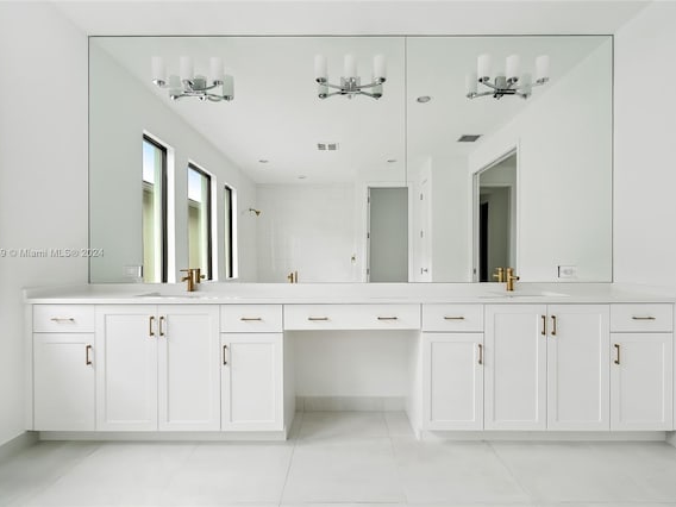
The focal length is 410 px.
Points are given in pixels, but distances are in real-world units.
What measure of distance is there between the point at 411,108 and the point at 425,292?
122 centimetres

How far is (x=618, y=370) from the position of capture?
226 centimetres

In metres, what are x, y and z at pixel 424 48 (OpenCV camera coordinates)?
(0.57, -1.36, 2.73)

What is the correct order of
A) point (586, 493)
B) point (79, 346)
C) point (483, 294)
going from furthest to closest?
point (483, 294) → point (79, 346) → point (586, 493)

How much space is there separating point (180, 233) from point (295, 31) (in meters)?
1.57

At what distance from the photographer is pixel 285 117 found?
2.77 metres

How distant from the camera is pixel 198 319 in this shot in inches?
89.2

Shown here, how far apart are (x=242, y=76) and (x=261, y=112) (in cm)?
26

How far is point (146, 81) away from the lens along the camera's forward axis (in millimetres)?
2784

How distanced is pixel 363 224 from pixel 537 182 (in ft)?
3.96

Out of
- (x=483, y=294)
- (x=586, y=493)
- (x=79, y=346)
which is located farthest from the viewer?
(x=483, y=294)

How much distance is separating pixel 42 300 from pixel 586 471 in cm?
295

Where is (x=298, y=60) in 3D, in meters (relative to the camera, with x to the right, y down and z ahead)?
(-0.27, -1.28, 2.72)

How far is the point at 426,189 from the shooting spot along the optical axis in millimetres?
2757

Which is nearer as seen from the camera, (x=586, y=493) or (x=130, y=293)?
(x=586, y=493)

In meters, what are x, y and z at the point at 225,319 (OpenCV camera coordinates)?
(-0.62, 0.37, 2.26)

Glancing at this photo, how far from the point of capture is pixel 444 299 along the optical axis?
2302 mm

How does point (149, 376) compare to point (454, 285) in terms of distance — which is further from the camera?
point (454, 285)

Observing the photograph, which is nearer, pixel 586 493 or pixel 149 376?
pixel 586 493

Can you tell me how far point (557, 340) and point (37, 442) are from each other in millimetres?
2972

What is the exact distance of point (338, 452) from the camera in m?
2.21

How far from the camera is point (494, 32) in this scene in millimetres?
2691

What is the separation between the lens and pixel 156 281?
2833 millimetres
